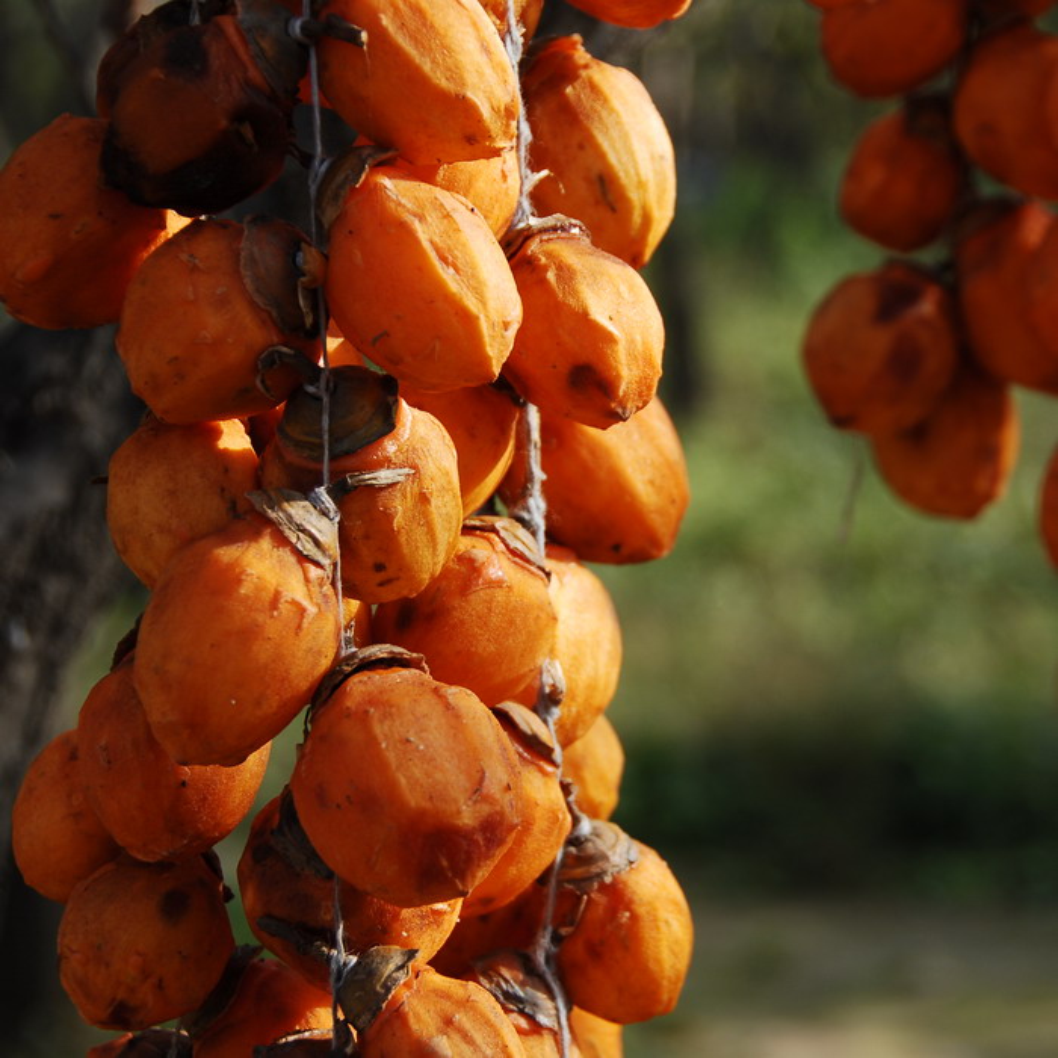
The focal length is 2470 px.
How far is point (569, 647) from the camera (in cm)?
74.6
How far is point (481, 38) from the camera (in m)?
0.667
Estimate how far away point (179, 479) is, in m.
0.652
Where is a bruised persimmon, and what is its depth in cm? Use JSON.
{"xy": [233, 641], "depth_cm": 61.7}
